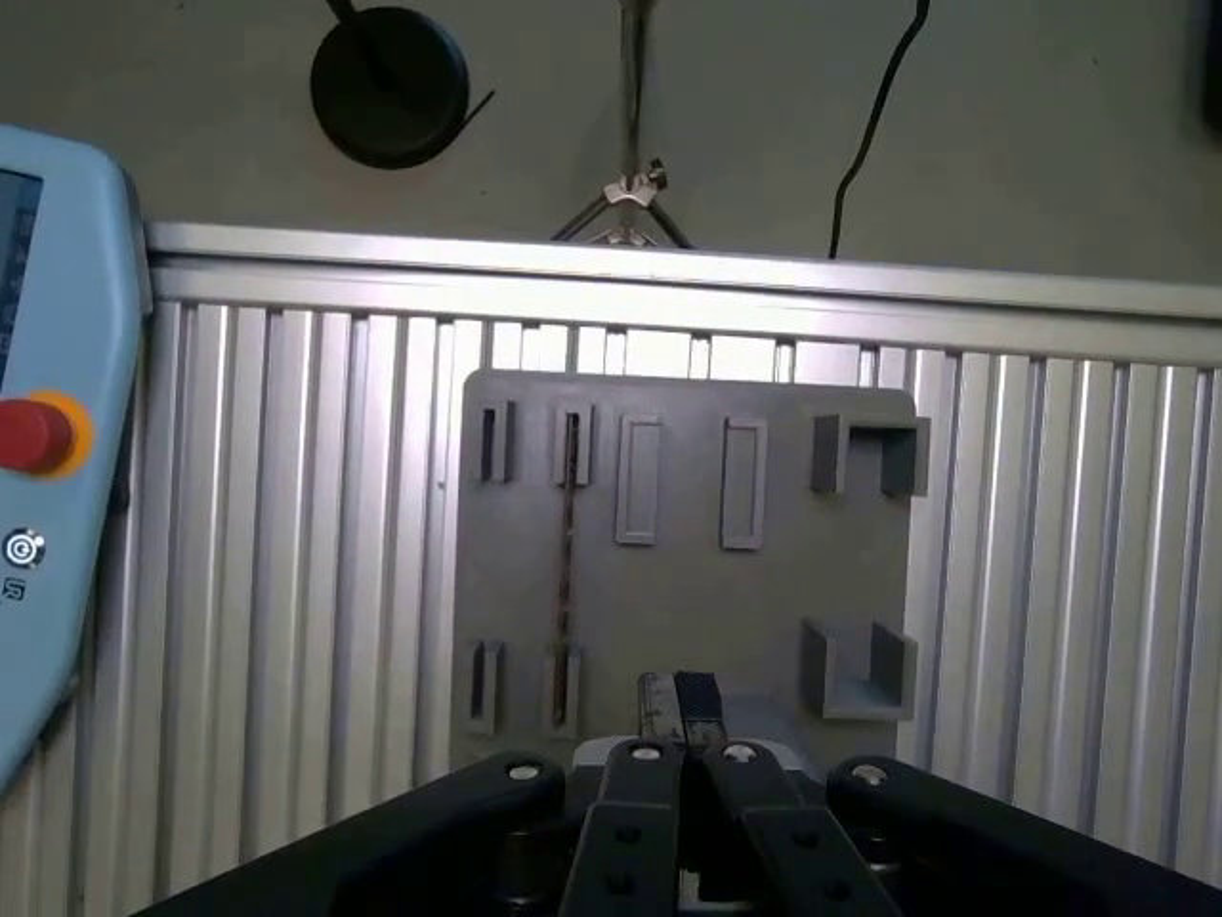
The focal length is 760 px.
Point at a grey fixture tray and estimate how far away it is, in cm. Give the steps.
Position in the image: (739, 507)
Edges: (456, 567), (904, 587)
Apparent span = √((904 − 456)² + (587 − 567)²) = 448 px
Actual span ≈ 20.6 cm
Distance = focal length × actual span / apparent span = 760 × 20.6 / 448 = 34.9 cm
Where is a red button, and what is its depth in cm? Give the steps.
Position in the image: (35, 430)
Edges: (37, 402), (37, 472)
Apparent span = 472 − 402 = 70 px
Actual span ≈ 2.9 cm
Distance = focal length × actual span / apparent span = 760 × 2.9 / 70 = 31.5 cm
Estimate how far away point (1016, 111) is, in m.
1.131
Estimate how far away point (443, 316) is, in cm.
35.1
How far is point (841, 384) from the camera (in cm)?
35.0
